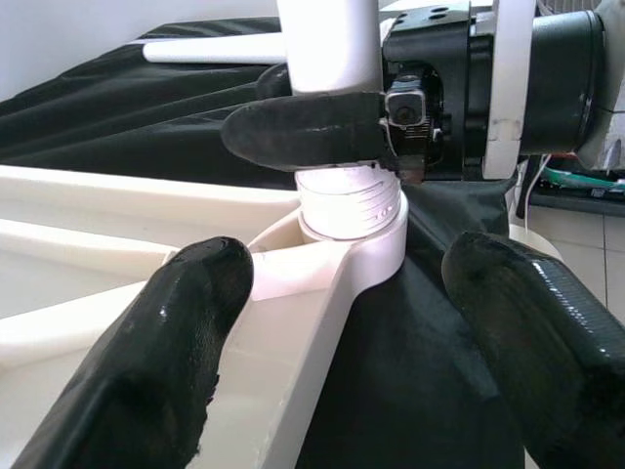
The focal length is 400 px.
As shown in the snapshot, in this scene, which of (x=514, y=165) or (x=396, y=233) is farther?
(x=396, y=233)

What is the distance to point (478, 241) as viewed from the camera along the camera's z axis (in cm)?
8.6

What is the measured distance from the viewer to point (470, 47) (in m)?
0.114

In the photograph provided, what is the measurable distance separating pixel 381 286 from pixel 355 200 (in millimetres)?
64

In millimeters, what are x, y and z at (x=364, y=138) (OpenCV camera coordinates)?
(15, -30, 123)

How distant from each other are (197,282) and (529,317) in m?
0.059

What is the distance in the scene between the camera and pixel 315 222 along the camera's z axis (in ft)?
0.617

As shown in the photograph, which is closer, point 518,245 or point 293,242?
point 518,245

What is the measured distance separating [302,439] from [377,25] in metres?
0.153

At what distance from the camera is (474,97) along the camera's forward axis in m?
0.119

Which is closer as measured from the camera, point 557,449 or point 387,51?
point 557,449

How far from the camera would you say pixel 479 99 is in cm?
11.9

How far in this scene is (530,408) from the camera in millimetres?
67

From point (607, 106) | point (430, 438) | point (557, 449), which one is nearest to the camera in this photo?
point (557, 449)

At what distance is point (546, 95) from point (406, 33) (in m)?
0.046

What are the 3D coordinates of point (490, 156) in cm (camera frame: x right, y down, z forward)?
(5.7, -2.5, 12.8)

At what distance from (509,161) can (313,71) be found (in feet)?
0.231

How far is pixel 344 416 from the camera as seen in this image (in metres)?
0.168

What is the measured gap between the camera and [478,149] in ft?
0.421

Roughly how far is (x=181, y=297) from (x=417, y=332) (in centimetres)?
14.8

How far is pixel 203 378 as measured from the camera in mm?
69

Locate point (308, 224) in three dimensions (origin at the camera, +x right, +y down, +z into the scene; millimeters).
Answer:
(-4, -5, 196)

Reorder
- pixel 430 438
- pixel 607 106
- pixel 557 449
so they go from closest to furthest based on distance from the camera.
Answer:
1. pixel 557 449
2. pixel 607 106
3. pixel 430 438
